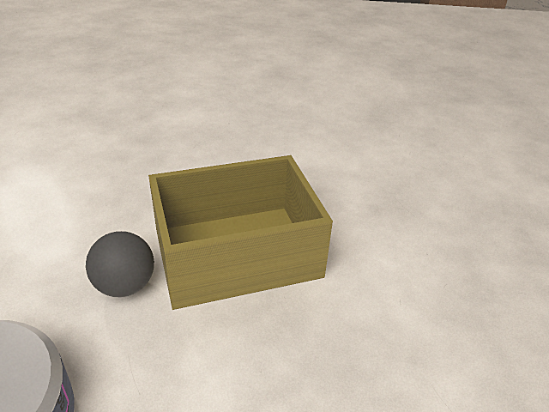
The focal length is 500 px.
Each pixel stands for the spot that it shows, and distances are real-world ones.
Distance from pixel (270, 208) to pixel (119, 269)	12.8 centimeters
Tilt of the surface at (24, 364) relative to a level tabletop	0°
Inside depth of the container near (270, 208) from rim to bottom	4.4 centimeters
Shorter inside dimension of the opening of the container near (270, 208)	6.7 centimeters
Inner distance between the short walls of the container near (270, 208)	9.1 centimeters
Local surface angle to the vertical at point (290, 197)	0°
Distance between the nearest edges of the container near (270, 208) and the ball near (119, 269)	0.6 centimeters
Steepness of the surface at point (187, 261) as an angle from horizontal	90°
